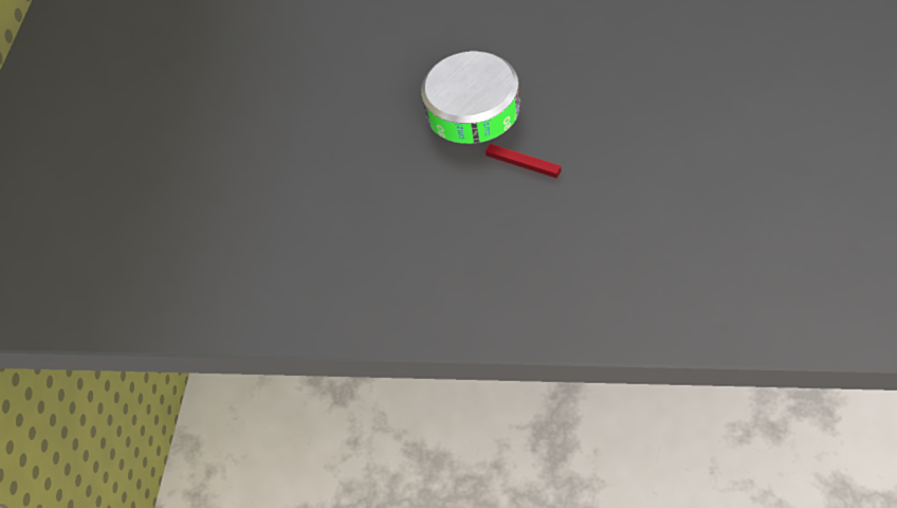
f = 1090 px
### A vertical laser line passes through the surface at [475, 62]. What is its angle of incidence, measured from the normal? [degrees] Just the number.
0

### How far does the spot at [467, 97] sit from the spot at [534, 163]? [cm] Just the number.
8

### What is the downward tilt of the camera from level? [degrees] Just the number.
54

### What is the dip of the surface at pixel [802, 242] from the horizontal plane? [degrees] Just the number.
0

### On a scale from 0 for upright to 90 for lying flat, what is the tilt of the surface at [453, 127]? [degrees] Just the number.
1

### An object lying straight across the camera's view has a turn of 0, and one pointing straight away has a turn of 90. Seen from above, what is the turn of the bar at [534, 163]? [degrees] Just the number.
28

